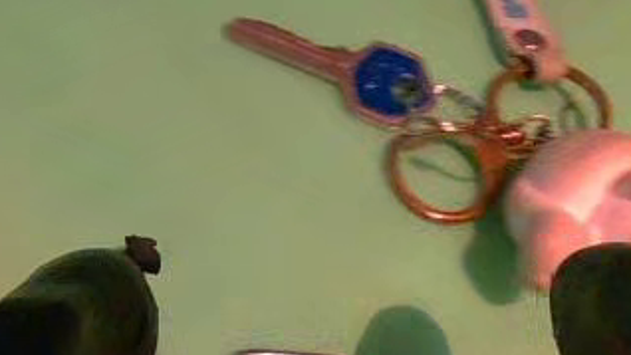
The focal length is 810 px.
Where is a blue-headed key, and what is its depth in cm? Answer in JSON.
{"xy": [383, 78], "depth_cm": 19.1}
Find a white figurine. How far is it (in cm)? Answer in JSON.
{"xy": [594, 187], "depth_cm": 15.8}
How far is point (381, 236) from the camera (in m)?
0.170
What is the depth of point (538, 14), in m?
0.210
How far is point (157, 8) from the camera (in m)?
0.192
